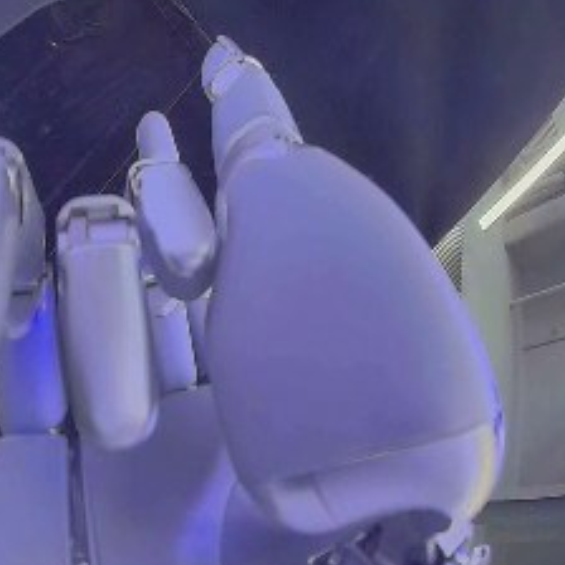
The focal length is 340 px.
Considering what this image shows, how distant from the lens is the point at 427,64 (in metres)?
0.926

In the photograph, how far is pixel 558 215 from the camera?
2.469 m

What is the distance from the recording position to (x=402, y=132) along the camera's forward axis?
3.541ft

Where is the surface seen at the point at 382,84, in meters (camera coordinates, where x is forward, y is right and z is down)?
(0.979, 0.328, -0.491)

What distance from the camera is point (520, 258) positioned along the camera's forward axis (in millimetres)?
2722

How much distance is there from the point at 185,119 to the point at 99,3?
1.058 ft

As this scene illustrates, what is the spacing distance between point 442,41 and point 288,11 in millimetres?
493

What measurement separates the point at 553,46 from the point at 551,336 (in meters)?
2.265

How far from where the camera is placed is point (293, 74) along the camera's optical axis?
0.965m

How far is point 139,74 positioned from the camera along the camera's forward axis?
0.709 m

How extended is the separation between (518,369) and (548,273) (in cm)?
69.0

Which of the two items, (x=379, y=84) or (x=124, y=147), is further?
(x=379, y=84)

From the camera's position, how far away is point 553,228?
2505mm

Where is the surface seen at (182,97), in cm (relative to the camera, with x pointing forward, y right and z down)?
(79.2, -25.8, -37.7)

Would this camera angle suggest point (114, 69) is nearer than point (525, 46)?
Yes

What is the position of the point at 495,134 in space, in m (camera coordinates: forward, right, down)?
(1.055, 0.787, -0.385)

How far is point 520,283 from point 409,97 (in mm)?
2459

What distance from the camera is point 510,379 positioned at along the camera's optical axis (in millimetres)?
2466

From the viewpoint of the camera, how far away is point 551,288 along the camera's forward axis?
2.368 metres

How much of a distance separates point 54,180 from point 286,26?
72.1 centimetres

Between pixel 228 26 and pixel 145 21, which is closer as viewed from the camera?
pixel 145 21
